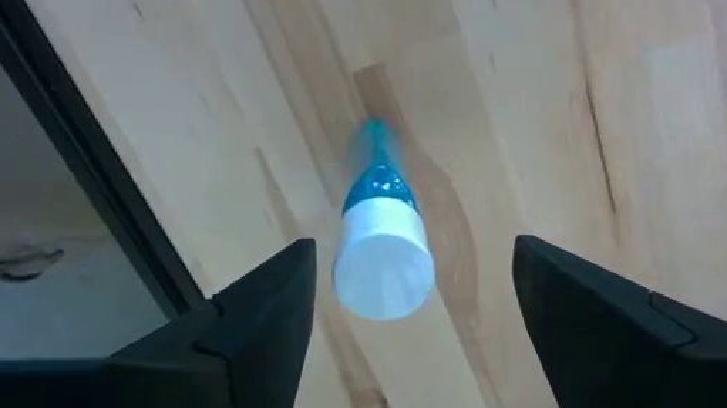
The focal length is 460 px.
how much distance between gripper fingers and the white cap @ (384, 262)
Something like 0.012 m.

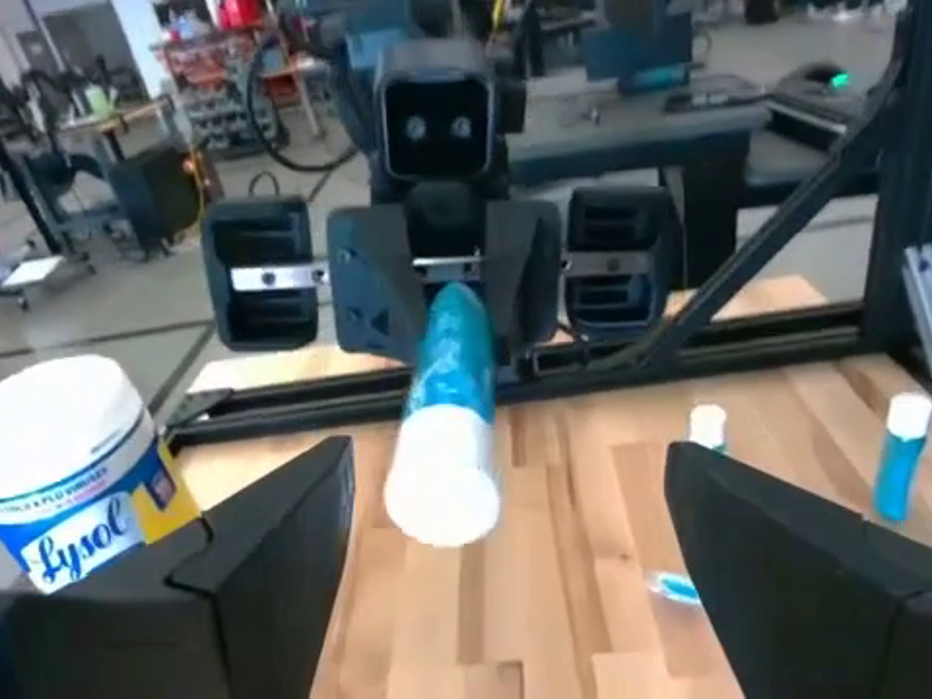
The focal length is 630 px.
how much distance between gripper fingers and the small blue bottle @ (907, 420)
Something like 0.408 m.

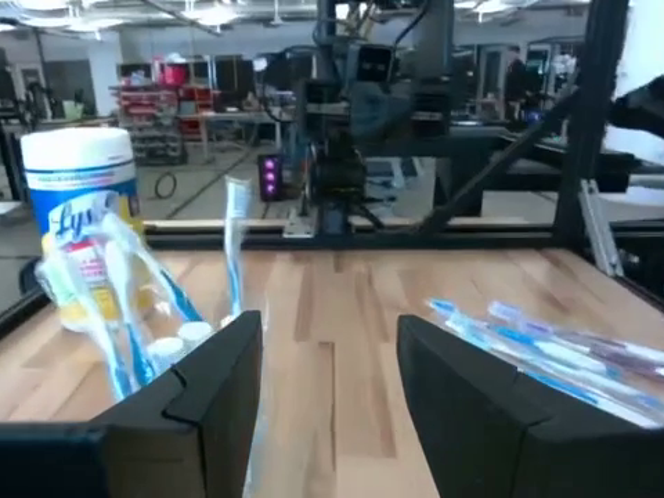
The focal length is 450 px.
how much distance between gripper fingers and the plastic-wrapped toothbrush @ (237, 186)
Something like 0.299 m.

